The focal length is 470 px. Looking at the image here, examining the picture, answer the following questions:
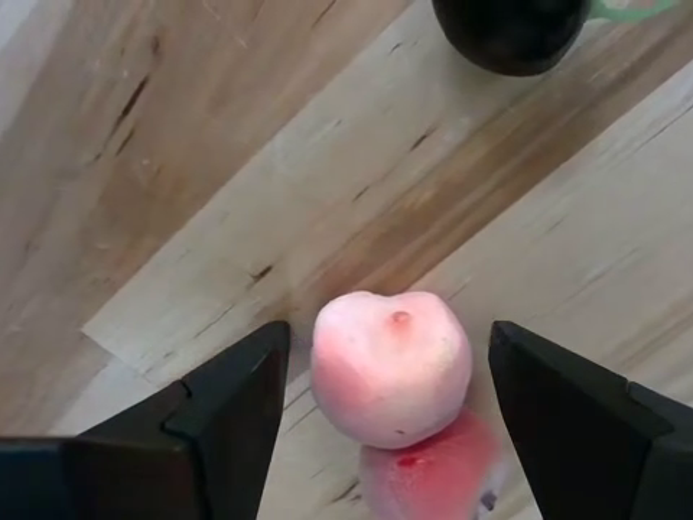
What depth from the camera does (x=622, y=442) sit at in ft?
0.203

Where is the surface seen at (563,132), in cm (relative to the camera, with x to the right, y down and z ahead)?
(4.4, -2.6, 9.3)

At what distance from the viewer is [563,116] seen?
91 mm

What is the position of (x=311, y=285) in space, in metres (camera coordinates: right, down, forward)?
(-0.008, 0.006, 0.103)

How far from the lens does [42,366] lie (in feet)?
0.355

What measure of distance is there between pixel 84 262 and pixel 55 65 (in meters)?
0.038

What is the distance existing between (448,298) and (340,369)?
1.33 inches

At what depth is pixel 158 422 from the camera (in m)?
0.061

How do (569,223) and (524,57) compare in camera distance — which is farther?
(569,223)

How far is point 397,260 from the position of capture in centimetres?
10.2

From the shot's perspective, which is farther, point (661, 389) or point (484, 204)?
point (661, 389)

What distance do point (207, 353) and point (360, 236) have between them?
4.5cm

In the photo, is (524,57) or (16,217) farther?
(16,217)

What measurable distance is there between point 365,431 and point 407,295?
1.11 inches

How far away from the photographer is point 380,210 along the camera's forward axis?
3.83 inches

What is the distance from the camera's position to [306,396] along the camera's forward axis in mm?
115

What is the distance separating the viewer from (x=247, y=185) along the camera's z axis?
3.70 inches

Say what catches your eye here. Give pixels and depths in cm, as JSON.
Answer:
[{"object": "dark toy fruit", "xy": [511, 28], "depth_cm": 7.0}, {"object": "small pink toy fruit", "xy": [391, 366], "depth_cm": 8.3}]
